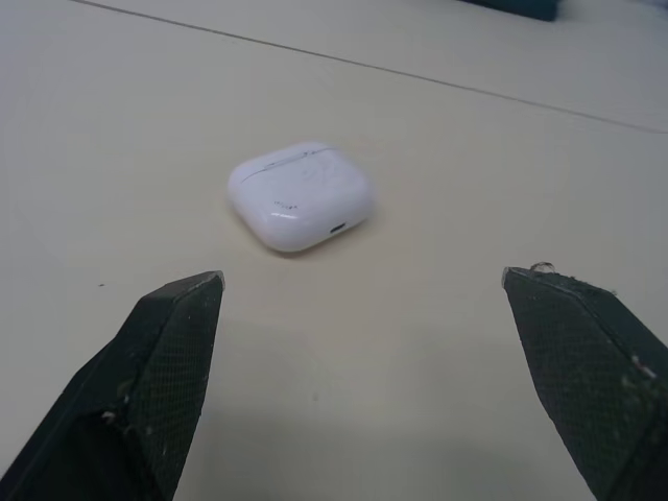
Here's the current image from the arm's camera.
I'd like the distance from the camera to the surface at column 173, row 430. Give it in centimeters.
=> Looks like 6.9 cm.
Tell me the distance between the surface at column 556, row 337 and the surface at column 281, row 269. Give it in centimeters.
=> I get 10.0 cm.
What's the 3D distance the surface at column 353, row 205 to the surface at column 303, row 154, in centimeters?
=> Estimated: 3.1 cm.
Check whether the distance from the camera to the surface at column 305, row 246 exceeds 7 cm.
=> Yes.
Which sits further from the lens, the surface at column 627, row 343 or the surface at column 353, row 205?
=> The surface at column 353, row 205 is deeper.
